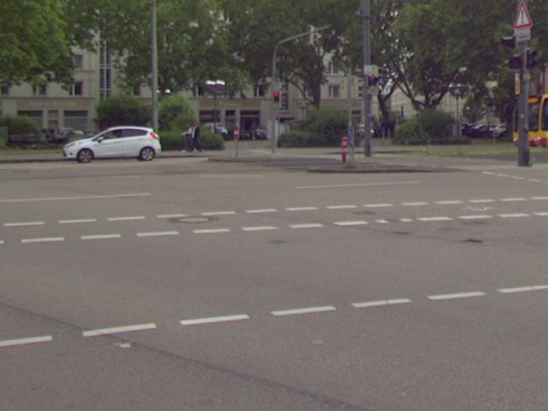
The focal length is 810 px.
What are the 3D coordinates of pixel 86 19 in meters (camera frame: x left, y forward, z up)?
(17.07, 75.80, 16.74)

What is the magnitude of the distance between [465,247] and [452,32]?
4491 centimetres

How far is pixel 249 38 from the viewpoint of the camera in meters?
74.0

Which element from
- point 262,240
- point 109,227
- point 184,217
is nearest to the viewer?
point 262,240

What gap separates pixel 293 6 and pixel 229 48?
718cm

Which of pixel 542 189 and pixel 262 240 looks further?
pixel 542 189

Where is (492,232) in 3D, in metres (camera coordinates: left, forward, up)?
(-3.03, 11.14, -0.36)

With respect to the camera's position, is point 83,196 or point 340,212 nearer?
point 340,212

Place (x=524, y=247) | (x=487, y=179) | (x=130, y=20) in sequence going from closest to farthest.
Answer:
(x=524, y=247) → (x=487, y=179) → (x=130, y=20)

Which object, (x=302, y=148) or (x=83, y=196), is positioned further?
(x=302, y=148)

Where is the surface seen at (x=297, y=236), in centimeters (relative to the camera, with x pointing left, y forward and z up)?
(-33, 1087, -39)

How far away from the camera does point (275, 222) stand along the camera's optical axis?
41.0 ft

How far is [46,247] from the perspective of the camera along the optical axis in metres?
10.3

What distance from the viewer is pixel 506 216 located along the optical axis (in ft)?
42.6

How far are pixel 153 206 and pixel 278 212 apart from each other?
8.73 ft

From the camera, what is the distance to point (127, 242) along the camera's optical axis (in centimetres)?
1051

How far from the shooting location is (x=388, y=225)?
12060 millimetres

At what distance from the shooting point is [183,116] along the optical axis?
51482mm

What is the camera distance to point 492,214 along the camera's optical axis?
13.4m

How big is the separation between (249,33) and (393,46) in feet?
45.0

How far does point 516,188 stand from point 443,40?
40.1 meters

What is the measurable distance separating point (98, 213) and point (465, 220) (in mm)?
6077

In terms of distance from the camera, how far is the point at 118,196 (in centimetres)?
1695
